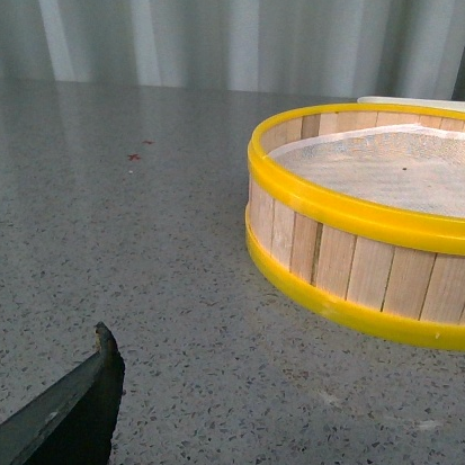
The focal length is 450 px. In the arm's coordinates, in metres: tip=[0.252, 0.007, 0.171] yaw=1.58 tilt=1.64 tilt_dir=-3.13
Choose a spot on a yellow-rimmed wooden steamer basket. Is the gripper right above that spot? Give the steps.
Yellow-rimmed wooden steamer basket: at (400, 275)
Going straight down, the gripper lands: below the image
Offset right in the image ≈ 0.052 m
Offset up in the image ≈ 0.097 m
Image right, in the arm's axes = (cos(yaw), sin(yaw)) = (cos(1.58), sin(1.58)) = (-0.009, 1.000)
Image up, in the arm's axes = (-sin(yaw), cos(yaw)) = (-1.000, -0.009)
Move = offset right × image right + offset up × image up = 0.052 × (-0.009, 1.000) + 0.097 × (-1.000, -0.009) = (-0.097, 0.051) m
Target = tip + move = (0.252, 0.007) + (-0.097, 0.051) = (0.155, 0.058) m
Distance to move = √((-0.097)² + 0.051²) = 0.110 m
Lined up (within 0.02 m)? 0.110 ≥ 0.02, so no
